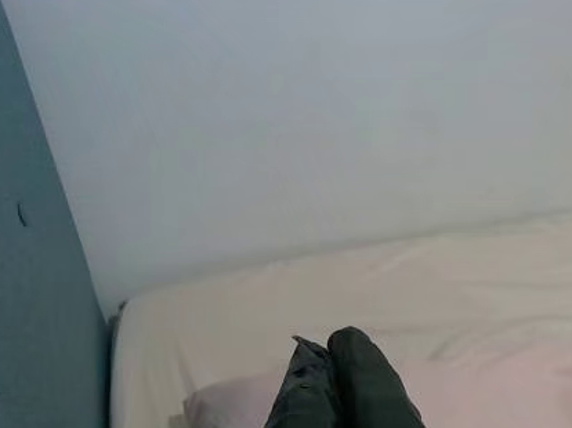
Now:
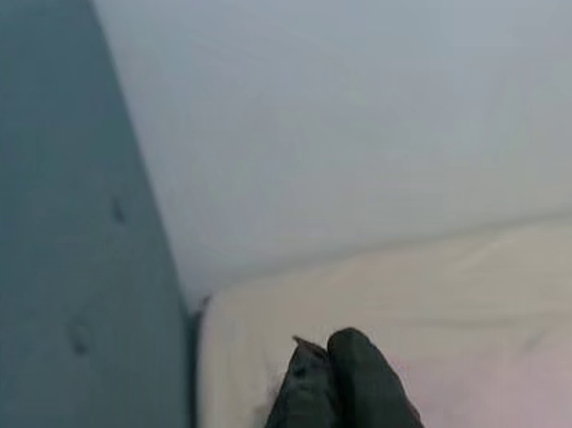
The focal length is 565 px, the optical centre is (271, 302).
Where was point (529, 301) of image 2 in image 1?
[439, 310]
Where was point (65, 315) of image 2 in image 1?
out of view
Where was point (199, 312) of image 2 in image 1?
[115, 319]
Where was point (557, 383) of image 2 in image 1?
[461, 394]
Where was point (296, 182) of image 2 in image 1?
[215, 188]
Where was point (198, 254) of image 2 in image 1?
[113, 259]
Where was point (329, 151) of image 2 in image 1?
[249, 158]
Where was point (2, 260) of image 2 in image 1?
out of view
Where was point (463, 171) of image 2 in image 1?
[379, 183]
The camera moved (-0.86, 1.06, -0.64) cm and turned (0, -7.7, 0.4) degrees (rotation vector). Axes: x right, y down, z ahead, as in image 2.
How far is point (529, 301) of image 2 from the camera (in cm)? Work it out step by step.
Match in image 1: (439, 310)
Lens distortion: small
Corrected for the turn = (439, 310) rotated by (0, 7.7, -0.4) degrees = (526, 309)
Parallax in y = 309 − 301 = 8 px, too small to triangulate
Estimated depth ≈ 78.2 cm
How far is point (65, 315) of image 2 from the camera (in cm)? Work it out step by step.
Match in image 1: out of view, so can't triangulate
Estimated depth ≈ 36.2 cm
